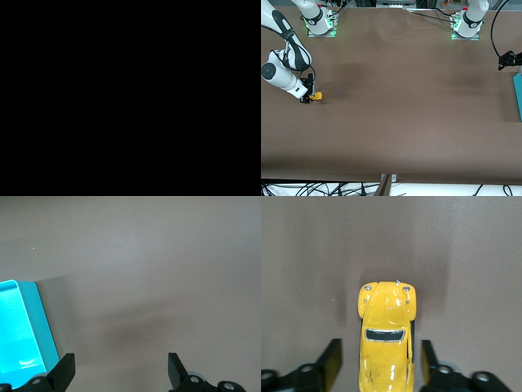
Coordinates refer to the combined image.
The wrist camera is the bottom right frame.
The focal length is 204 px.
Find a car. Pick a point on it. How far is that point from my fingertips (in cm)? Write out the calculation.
Where the fingertips would meet: at (382, 349), depth ≈ 16.4 cm
Car: at (387, 343), depth ≈ 14.6 cm
Ahead = object depth - fingertip depth = 14.6 - 16.4 = -1.8 cm
Right of the fingertips ≈ 0.4 cm
Down from the fingertips ≈ -1.1 cm
Total distance = √(ahead² + right² + down²) = √((-1.8)² + 0.4² + (-1.1)²) = 2.1 cm
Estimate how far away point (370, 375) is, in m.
0.147
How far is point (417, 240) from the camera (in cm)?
17.2
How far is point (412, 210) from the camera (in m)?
0.170
